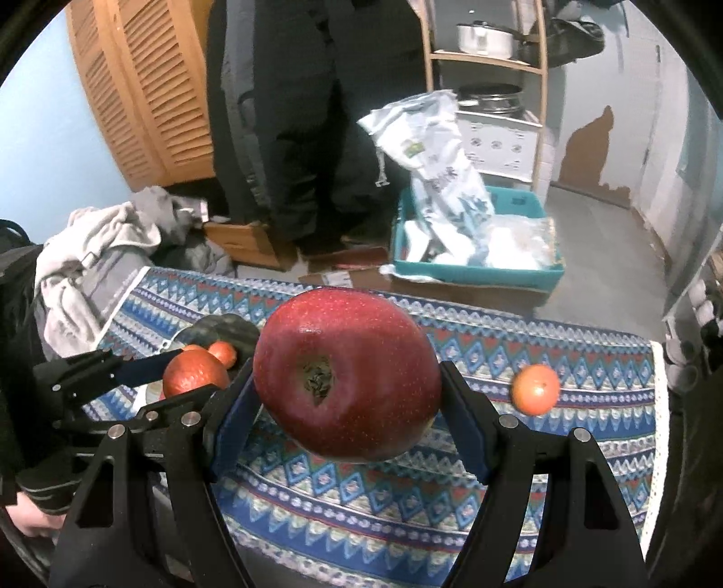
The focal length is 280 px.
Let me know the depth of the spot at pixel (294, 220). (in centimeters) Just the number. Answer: 61.3
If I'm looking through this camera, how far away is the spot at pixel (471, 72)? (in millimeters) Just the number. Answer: 602
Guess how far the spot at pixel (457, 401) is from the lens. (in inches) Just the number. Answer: 3.2
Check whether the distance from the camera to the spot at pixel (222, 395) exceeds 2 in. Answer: yes
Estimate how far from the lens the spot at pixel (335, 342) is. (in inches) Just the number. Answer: 3.1
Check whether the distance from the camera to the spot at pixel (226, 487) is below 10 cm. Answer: no
